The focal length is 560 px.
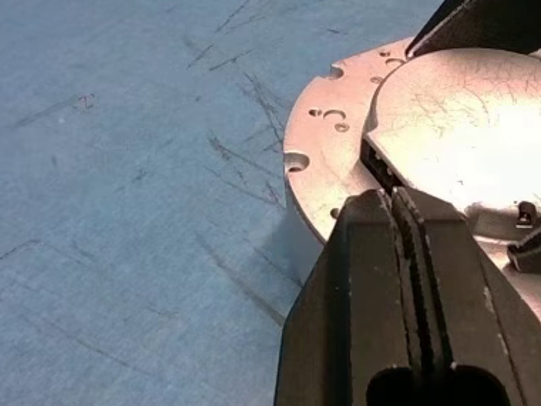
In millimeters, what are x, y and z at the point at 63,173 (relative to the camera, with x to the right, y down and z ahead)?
(-63, -10, 182)

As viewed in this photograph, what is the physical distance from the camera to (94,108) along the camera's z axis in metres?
0.207

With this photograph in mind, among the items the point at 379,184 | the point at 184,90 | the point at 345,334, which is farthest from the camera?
the point at 184,90

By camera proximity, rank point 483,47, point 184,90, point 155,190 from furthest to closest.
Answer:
point 184,90 → point 155,190 → point 483,47

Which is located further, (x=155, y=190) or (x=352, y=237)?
(x=155, y=190)

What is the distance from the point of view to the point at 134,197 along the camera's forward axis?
0.173 m

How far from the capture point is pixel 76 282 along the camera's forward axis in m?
0.152

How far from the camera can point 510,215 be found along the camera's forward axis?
0.100 meters

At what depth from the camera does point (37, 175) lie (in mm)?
183

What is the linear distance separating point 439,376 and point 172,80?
0.178m

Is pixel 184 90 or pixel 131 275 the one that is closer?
pixel 131 275

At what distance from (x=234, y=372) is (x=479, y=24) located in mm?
101

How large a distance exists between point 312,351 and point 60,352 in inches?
3.62

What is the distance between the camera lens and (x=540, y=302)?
3.76 inches

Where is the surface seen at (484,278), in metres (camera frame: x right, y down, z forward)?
(0.028, 0.010, 0.071)

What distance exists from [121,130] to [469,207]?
13.2 centimetres

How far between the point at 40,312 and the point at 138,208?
0.039 metres

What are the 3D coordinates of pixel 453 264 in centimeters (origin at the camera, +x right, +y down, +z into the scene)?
(2.4, 0.8, 7.3)

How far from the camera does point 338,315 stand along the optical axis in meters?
0.068

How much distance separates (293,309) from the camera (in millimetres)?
73

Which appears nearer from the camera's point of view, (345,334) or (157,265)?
(345,334)

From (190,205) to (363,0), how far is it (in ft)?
0.512

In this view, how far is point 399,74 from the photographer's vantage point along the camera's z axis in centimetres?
13.1
